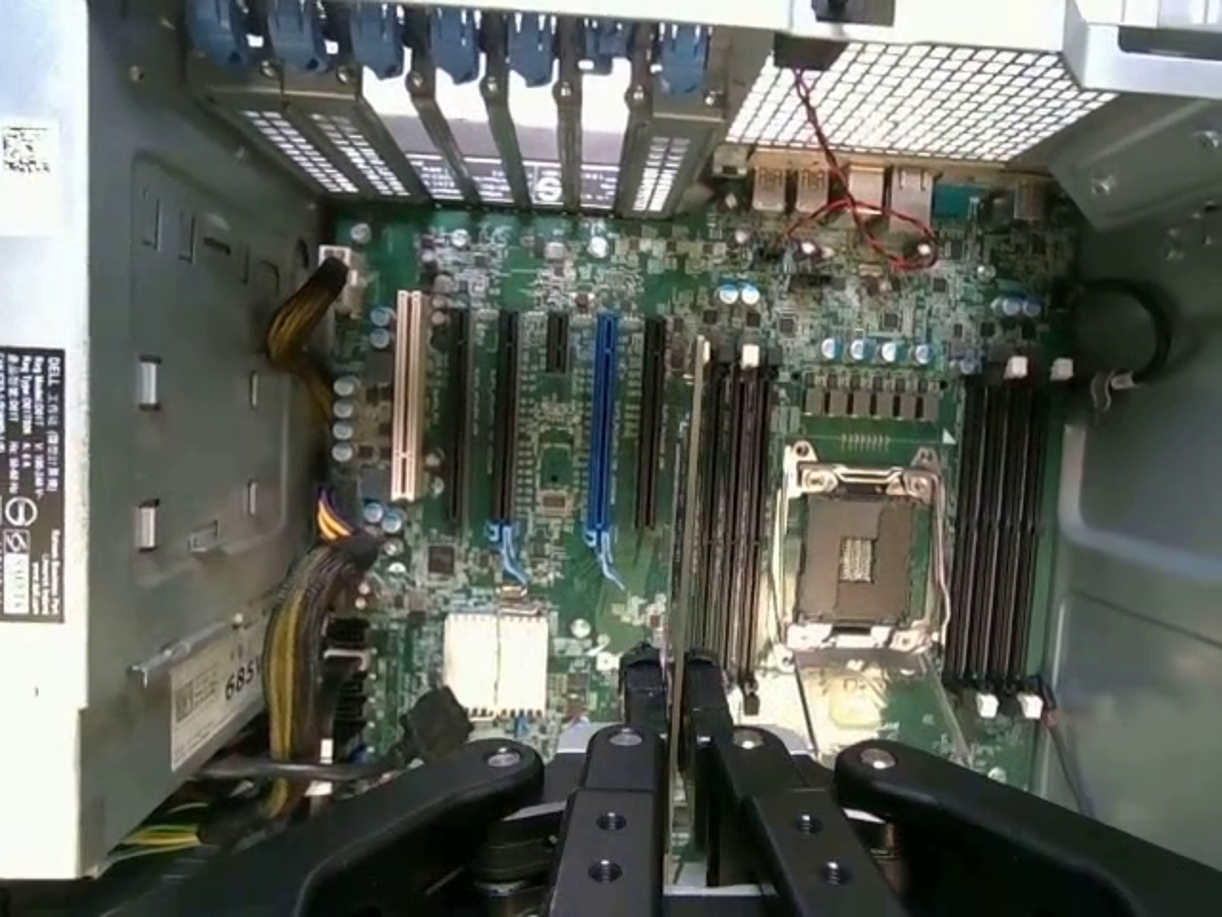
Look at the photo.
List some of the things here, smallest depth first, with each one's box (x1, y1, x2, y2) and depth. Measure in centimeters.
1. black yellow cable bundle: [262, 533, 378, 820]; 24.2 cm
2. black yellow cable bundle: [265, 258, 348, 416]; 24.9 cm
3. black RAM slot: [544, 311, 569, 374]; 31.2 cm
4. black RAM slot: [447, 309, 474, 525]; 31.4 cm
5. black RAM slot: [493, 311, 519, 523]; 31.4 cm
6. blue expansion slot: [584, 313, 624, 588]; 31.7 cm
7. black RAM slot: [636, 317, 666, 529]; 31.8 cm
8. green motherboard: [328, 208, 1075, 785]; 32.5 cm
9. black RAM slot: [706, 357, 739, 665]; 32.8 cm
10. black RAM slot: [693, 359, 731, 657]; 32.9 cm
11. black RAM slot: [1006, 392, 1052, 684]; 33.3 cm
12. black RAM slot: [966, 388, 1008, 682]; 33.3 cm
13. black RAM slot: [987, 386, 1033, 692]; 33.4 cm
14. black RAM slot: [943, 380, 985, 686]; 33.5 cm

